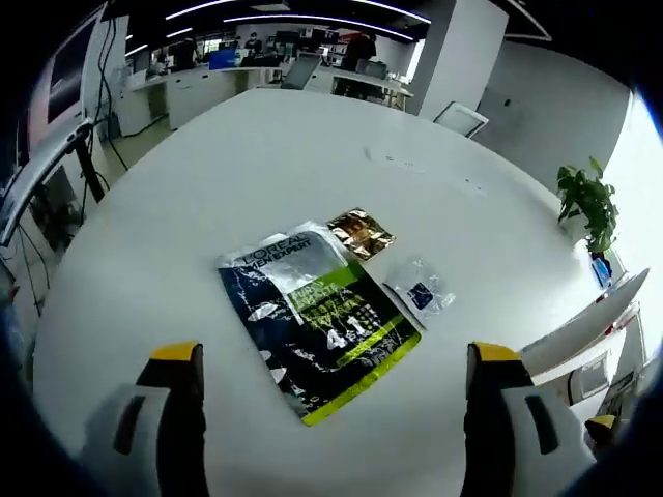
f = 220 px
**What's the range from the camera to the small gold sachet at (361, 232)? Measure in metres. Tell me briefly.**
0.238 meters, roughly.

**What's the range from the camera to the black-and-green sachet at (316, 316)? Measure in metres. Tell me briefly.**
0.166 meters, roughly.

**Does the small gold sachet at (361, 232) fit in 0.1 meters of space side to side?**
yep

